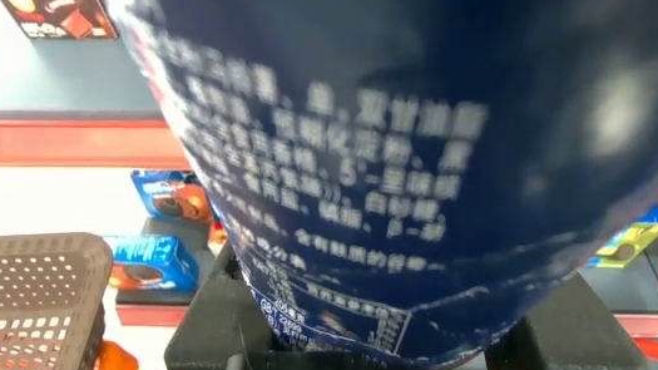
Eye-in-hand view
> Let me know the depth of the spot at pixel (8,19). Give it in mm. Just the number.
389
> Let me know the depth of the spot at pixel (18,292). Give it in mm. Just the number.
326
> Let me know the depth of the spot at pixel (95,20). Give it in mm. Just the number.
356
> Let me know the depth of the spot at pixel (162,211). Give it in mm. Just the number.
703
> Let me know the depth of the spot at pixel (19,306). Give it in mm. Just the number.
335
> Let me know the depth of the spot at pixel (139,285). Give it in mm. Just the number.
626
